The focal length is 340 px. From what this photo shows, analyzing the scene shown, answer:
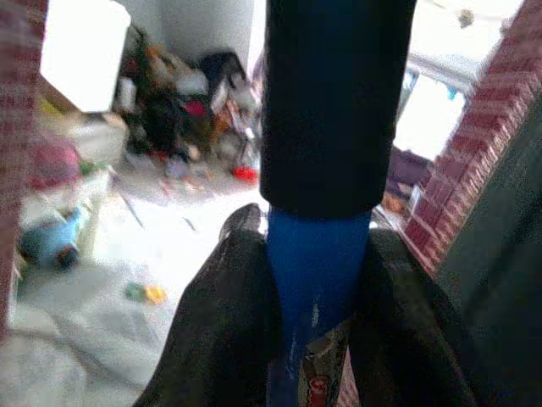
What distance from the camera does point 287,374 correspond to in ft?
0.255

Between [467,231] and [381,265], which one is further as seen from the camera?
[467,231]

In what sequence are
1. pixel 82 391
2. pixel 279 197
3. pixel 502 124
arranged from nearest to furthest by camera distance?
pixel 279 197 < pixel 502 124 < pixel 82 391

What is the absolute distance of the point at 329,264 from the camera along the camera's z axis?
6.6cm

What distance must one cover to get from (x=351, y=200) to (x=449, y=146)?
0.764 meters

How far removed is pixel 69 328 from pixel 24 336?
0.112m

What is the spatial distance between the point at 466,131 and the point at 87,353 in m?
1.129

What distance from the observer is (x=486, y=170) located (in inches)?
23.17

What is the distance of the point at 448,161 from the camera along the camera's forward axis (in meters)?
0.708

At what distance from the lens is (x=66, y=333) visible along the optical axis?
40.81 inches

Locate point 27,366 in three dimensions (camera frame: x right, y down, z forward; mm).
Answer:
(-639, 438, 911)

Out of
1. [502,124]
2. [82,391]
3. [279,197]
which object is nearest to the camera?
[279,197]

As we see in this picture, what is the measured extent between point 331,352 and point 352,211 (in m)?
0.035

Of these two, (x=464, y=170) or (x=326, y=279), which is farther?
(x=464, y=170)

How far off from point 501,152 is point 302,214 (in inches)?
25.16

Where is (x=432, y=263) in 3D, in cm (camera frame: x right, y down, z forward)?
(29.8, 11.9, 64.5)

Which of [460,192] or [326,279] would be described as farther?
[460,192]

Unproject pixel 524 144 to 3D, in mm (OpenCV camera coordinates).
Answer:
(405, -87, 558)

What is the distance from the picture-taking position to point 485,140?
0.613 m

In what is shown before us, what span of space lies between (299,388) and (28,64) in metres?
0.844

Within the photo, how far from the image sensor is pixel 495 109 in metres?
0.617

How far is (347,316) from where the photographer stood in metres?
0.073

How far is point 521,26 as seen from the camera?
2.038 feet
